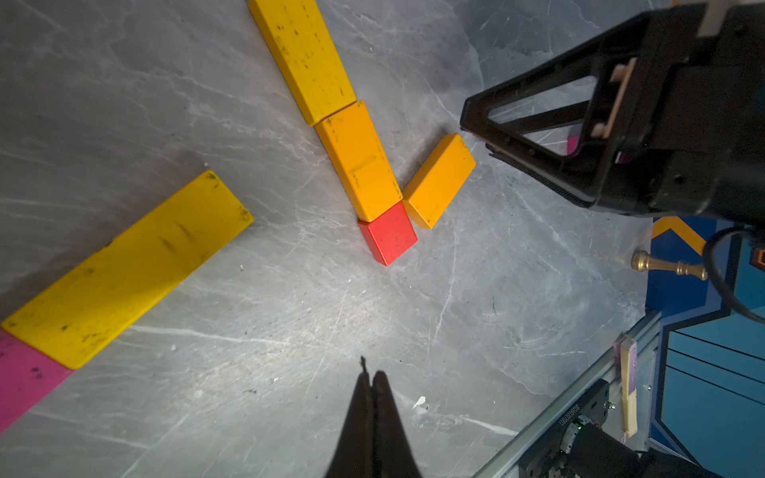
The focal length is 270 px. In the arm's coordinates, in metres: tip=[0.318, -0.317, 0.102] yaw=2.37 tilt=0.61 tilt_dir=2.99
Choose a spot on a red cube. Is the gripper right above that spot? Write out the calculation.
Red cube: pixel (389, 233)
Going straight down, the gripper lands at: (308, 304)
Error right in the picture ≈ 0.049 m
Error up in the picture ≈ 0.041 m
Picture right, in the arm's axes = (cos(yaw), sin(yaw)) = (cos(2.37), sin(2.37)) = (-0.717, 0.697)
Picture up, in the arm's axes = (-sin(yaw), cos(yaw)) = (-0.697, -0.717)
Move = error right × picture right + error up × picture up = 0.049 × (-0.717, 0.697) + 0.041 × (-0.697, -0.717) = (-0.064, 0.005) m
Target = tip + move = (0.318, -0.317) + (-0.064, 0.005) = (0.254, -0.312) m
Length of the move = √((-0.064)² + 0.005²) = 0.064 m
Lined up (within 0.02 m)? 0.064 ≥ 0.02, so no
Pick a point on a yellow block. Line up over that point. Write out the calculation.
Yellow block: pixel (91, 304)
Going straight down, the gripper lands at: (308, 304)
Error right in the picture ≈ -0.092 m
Error up in the picture ≈ 0.022 m
Picture right, in the arm's axes = (cos(yaw), sin(yaw)) = (cos(2.37), sin(2.37)) = (-0.717, 0.697)
Picture up, in the arm's axes = (-sin(yaw), cos(yaw)) = (-0.697, -0.717)
Move = error right × picture right + error up × picture up = -0.092 × (-0.717, 0.697) + 0.022 × (-0.697, -0.717) = (0.051, -0.080) m
Target = tip + move = (0.318, -0.317) + (0.051, -0.080) = (0.369, -0.397) m
Length of the move = √(0.051² + (-0.080)²) = 0.095 m
Lined up to begin with (within 0.02 m)? 0.095 ≥ 0.02, so no
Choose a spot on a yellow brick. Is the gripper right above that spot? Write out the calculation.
Yellow brick: pixel (434, 186)
Going straight down, the gripper lands at: (308, 304)
Error right in the picture ≈ 0.086 m
Error up in the picture ≈ 0.070 m
Picture right, in the arm's axes = (cos(yaw), sin(yaw)) = (cos(2.37), sin(2.37)) = (-0.717, 0.697)
Picture up, in the arm's axes = (-sin(yaw), cos(yaw)) = (-0.697, -0.717)
Move = error right × picture right + error up × picture up = 0.086 × (-0.717, 0.697) + 0.070 × (-0.697, -0.717) = (-0.110, 0.010) m
Target = tip + move = (0.318, -0.317) + (-0.110, 0.010) = (0.208, -0.307) m
Length of the move = √((-0.110)² + 0.010²) = 0.110 m
Lined up (within 0.02 m)? 0.110 ≥ 0.02, so no
